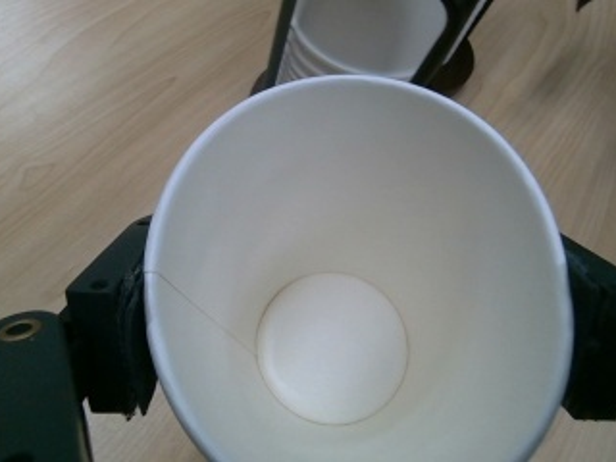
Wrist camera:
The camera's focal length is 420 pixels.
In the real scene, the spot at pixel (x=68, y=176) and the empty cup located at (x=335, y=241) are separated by 17 cm, point to point.
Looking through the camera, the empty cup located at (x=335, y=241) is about 12 cm away.
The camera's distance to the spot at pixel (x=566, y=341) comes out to 7 cm.
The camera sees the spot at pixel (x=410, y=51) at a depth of 18 cm.
